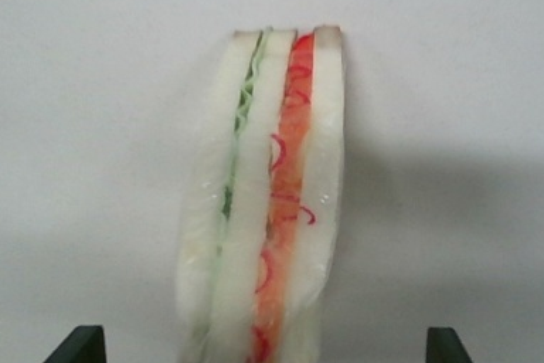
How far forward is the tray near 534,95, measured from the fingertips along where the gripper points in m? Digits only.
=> 0.078
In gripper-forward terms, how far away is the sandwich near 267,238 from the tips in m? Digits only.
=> 0.017
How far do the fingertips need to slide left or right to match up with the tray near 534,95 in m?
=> right: 0.106
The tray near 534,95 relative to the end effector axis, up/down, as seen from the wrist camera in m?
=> up: 0.067
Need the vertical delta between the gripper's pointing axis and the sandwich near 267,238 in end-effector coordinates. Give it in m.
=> up: 0.024
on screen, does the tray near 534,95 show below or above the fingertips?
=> above
